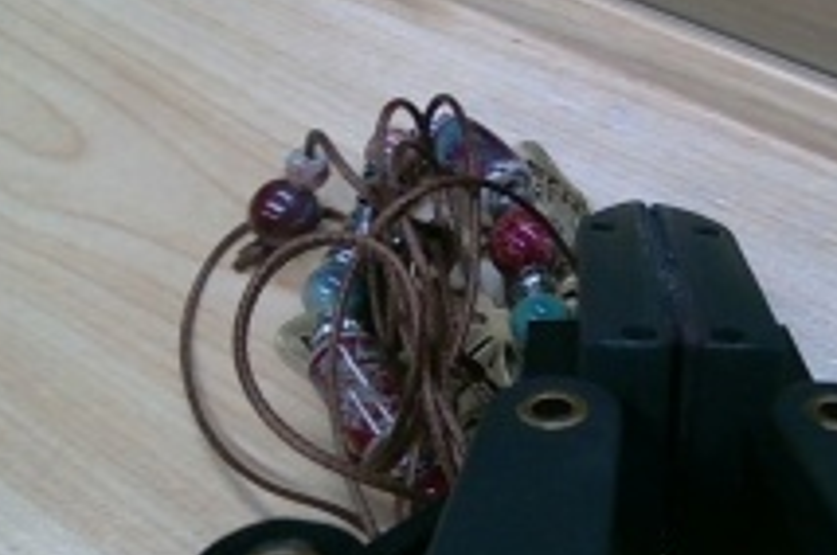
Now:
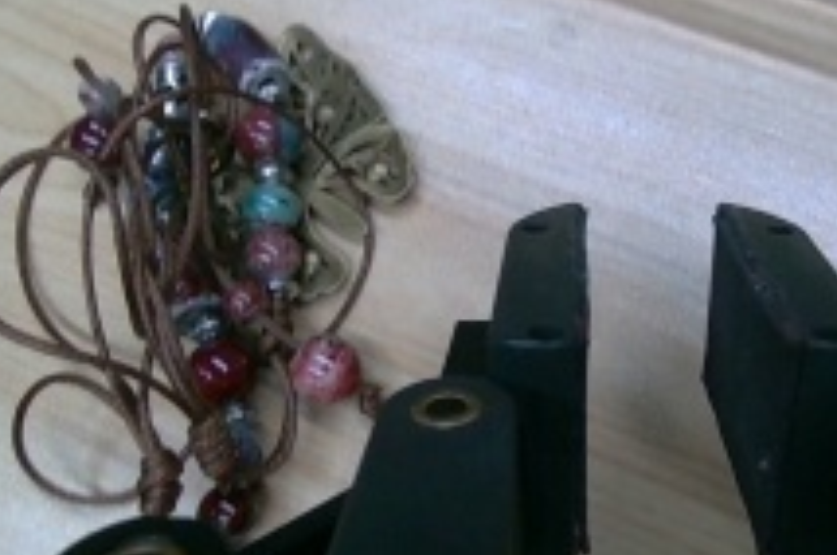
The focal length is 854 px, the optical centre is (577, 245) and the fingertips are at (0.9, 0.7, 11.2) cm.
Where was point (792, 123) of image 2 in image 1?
out of view
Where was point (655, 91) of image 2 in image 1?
[708, 184]
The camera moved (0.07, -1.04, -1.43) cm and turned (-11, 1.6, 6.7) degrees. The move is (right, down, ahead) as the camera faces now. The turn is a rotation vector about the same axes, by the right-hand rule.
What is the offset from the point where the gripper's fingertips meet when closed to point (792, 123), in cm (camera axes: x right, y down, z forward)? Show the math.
In image 1: out of view, so can't triangulate
Depth by eye ~ 13.4 cm
Right of the camera = (x - centre x) * depth / focal length = (792 - 577) * 13.4 / 854 = 3.4 cm
Down from the camera = (y - centre y) * depth / focal length = (123 - 245) * 13.4 / 854 = -1.9 cm
Offset = (right, down, depth) - fingertips = (3.4, -1.9, 13.4) - (0.9, 0.7, 11.2) = (2.5, -2.6, 2.2) cm
Is that point where the fingertips would close? no
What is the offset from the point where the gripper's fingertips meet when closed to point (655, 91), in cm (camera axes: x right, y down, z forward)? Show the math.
In image 1: (708, 184)
Lens distortion: small
With the camera's turn undone = (708, 184) rotated by (11, -1.6, -6.7) degrees = (670, 2)
Disparity in y = 2 - 91 = -89 px
Pixels from centre = 2 - 245 = -243 px
Depth = (focal length * move down - pixels from centre * move ahead) / disparity = (854 * (-1.04) - (-243) * (-1.43)) / (-89) = (-888.16 - 347.49) / (-89) = -1235.65 / (-89) = 13.9 cm
Right of the camera = (x - centre x) * depth / focal length = (655 - 577) * 13.9 / 854 = 1.3 cm
Down from the camera = (y - centre y) * depth / focal length = (91 - 245) * 13.9 / 854 = -2.5 cm
Offset = (right, down, depth) - fingertips = (1.3, -2.5, 13.9) - (0.9, 0.7, 11.2) = (0.4, -3.2, 2.7) cm
Is that point where the fingertips would close? no
